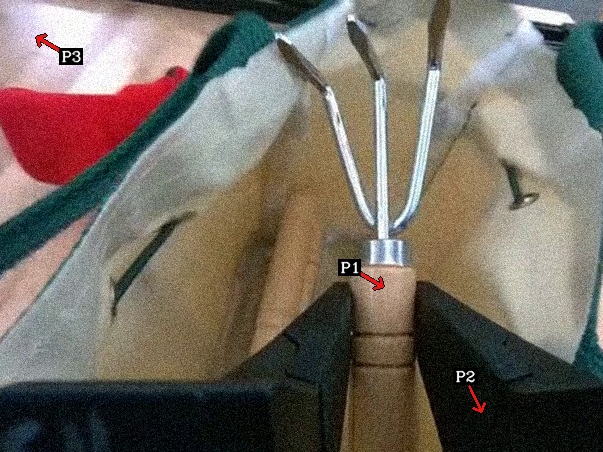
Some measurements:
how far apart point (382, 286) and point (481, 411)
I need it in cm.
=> 3.7 centimeters
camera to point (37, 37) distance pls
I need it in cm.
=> 37.1 centimeters
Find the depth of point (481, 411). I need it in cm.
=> 6.2 centimeters
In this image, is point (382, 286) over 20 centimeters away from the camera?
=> No
